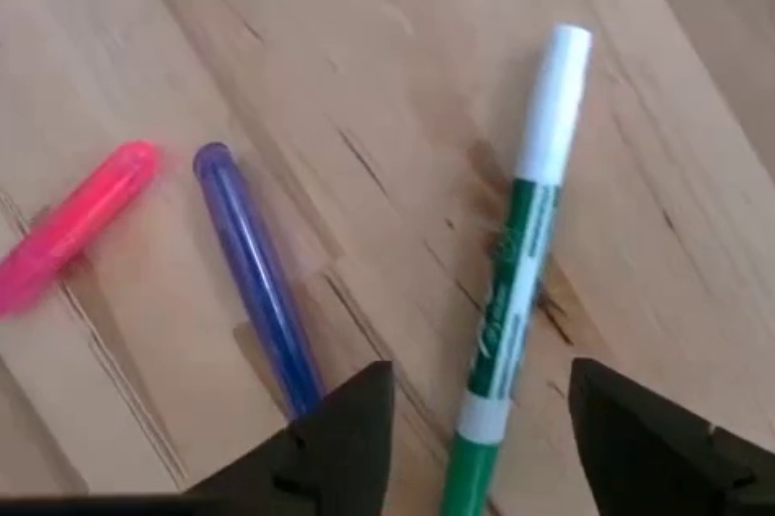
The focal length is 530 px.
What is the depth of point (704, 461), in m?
0.063
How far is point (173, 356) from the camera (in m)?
0.158
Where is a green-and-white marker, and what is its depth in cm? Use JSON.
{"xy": [563, 69], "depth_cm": 10.4}
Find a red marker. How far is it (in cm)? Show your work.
Position in the image: (56, 240)
Edge pixels: (48, 217), (81, 250)
Apparent size = sqrt((81 - 48)^2 + (250 - 217)^2) = 47 px
True size: about 1.3 cm
Distance from the camera = focal length * true size / apparent size = 530 * 1.3 / 47 = 14.7 cm
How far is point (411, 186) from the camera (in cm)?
12.4
